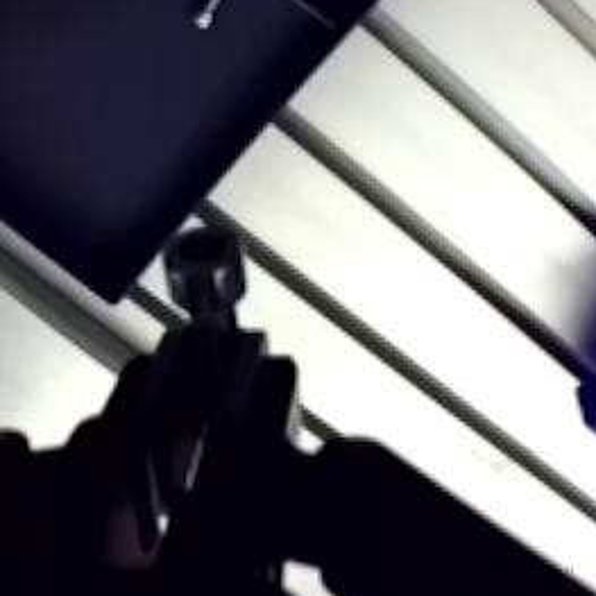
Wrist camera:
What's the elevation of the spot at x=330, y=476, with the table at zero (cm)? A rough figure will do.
21
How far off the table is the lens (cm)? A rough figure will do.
31
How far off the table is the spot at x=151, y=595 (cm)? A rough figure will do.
24
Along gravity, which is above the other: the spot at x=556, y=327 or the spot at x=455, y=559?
spot at x=455, y=559
